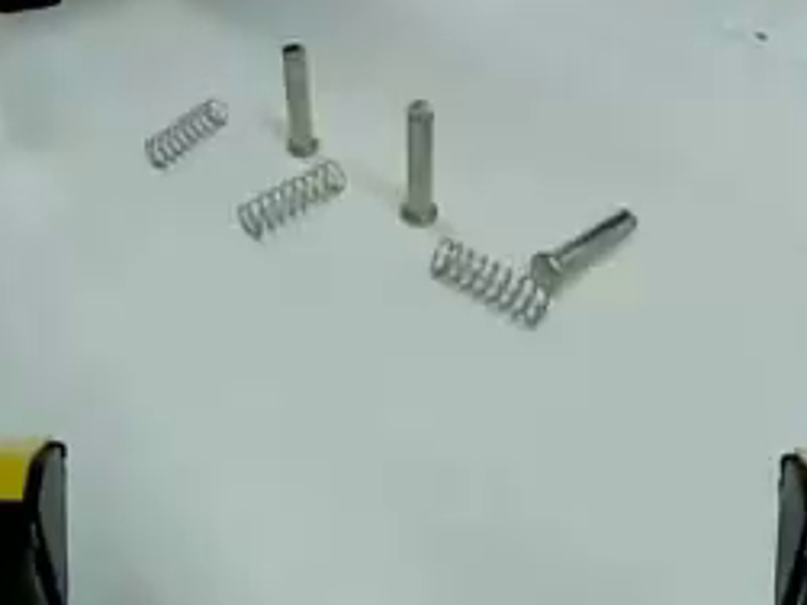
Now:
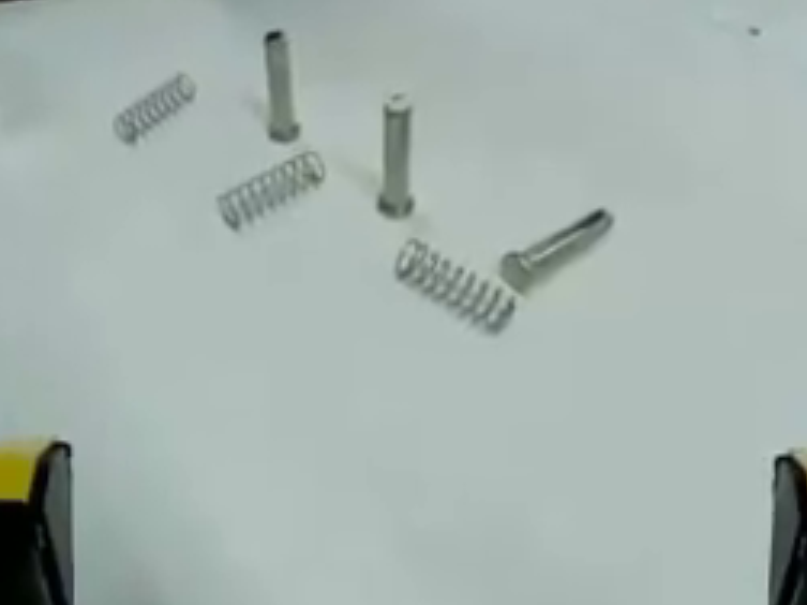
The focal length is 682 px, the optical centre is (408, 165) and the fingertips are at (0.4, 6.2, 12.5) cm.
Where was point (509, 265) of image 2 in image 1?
[538, 265]
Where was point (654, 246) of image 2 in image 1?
[673, 247]
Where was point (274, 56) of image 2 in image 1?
[293, 69]
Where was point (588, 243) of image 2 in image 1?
[613, 243]
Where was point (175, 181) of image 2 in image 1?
[190, 196]
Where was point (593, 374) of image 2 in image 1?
[624, 370]
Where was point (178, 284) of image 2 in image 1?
[198, 295]
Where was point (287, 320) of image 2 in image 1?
[312, 326]
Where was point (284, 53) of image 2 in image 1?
[302, 65]
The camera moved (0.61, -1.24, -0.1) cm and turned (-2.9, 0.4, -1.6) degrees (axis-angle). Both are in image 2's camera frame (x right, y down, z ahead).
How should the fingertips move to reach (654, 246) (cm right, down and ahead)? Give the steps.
In image 1: (673, 247)
Lens distortion: large, but it mostly cancels out here
Without the rotation = (673, 247) rotated by (2.9, -0.4, 1.6) degrees = (664, 219)
Shift in y = 219 - 246 = -27 px
Pixels from centre = 219 - 165 = 54 px
Depth = (focal length × move down - pixels from centre × move ahead) / shift = (682 × (-1.24) - 54 × (-0.1)) / (-27) = (-845.68 - (-5.4)) / (-27) = -840.28 / (-27) = 31.1 cm
Right of the camera ≈ 11.8 cm
Down from the camera ≈ 3.9 cm
Offset = (right, down, depth) - fingertips = (11.8, 3.9, 31.1) - (0.4, 6.2, 12.5) = (11.4, -2.3, 18.6) cm
Between the fingers? no
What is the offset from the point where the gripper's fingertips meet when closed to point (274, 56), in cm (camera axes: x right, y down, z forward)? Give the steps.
In image 1: (293, 69)
Lens distortion: small
Without the rotation = (293, 69) rotated by (2.9, -0.4, 1.6) degrees = (290, 30)
Shift in y = 30 - 56 = -26 px
Pixels from centre = 30 - 165 = -135 px
Depth = (focal length × move down - pixels from centre × move ahead) / shift = (682 × (-1.24) - (-135) × (-0.1)) / (-26) = (-845.68 - 13.5) / (-26) = -859.18 / (-26) = 33.0 cm
Right of the camera = (x - centre x) × depth / focal length = (274 - 408) × 33.0 / 682 = -6.5 cm
Down from the camera = (y - centre y) × depth / focal length = (56 - 165) × 33.0 / 682 = -5.3 cm
Offset = (right, down, depth) - fingertips = (-6.5, -5.3, 33.0) - (0.4, 6.2, 12.5) = (-6.9, -11.5, 20.5) cm
Between the fingers? no
